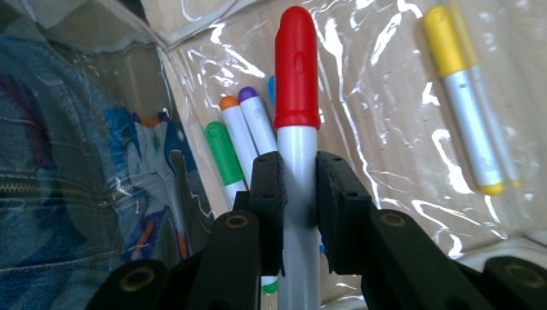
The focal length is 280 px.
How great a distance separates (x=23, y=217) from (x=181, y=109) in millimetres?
124

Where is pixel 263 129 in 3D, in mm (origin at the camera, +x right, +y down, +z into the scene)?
(-7, -18, 201)

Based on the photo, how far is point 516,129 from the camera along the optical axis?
0.658 feet

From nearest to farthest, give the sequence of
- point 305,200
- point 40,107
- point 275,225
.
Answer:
point 275,225 → point 305,200 → point 40,107

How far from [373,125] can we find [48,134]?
0.818ft

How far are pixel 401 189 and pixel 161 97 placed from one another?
197 millimetres

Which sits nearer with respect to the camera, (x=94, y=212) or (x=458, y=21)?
(x=458, y=21)

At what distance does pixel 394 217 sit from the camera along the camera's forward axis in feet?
0.243

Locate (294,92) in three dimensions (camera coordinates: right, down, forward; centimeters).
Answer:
(0.9, -2.5, 11.0)

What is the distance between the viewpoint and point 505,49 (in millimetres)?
197

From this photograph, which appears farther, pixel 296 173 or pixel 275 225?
pixel 296 173

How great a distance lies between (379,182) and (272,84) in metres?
0.108

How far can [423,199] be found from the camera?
0.686 ft

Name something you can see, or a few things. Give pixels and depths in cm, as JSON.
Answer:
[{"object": "red-capped marker", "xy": [297, 97], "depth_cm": 10.9}]

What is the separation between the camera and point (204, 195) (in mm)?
224

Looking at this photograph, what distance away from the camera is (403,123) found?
0.206 m

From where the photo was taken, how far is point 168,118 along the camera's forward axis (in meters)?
0.221

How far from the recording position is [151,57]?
0.714 feet
